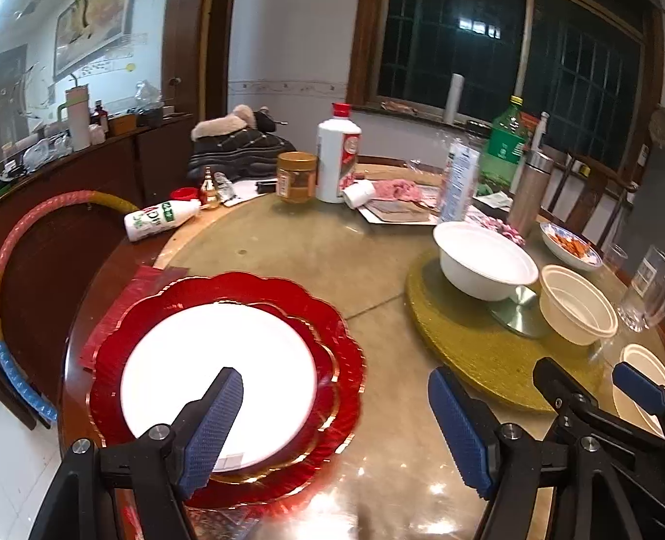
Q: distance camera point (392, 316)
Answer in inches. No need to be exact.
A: Around 14 in
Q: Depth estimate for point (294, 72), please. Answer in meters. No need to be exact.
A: Around 1.51 m
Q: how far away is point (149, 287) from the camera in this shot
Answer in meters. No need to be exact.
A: Around 0.33 m
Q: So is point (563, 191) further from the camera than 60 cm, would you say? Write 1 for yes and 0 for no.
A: 1
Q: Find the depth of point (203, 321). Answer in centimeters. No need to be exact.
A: Around 21 cm
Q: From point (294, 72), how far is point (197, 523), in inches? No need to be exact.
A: Around 76 in
